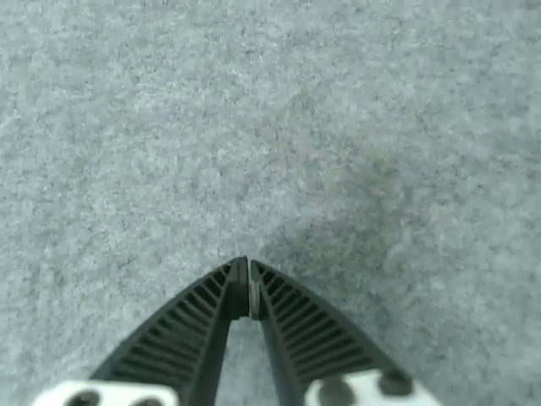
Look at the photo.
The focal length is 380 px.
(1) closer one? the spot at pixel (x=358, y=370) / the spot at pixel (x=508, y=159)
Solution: The spot at pixel (x=358, y=370), by the look of it.
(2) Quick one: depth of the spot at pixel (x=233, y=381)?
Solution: Around 16.4 cm.
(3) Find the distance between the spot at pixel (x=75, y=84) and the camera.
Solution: The depth is 23.4 cm.
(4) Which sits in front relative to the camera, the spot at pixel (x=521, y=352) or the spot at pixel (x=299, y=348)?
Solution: The spot at pixel (x=299, y=348), I think.
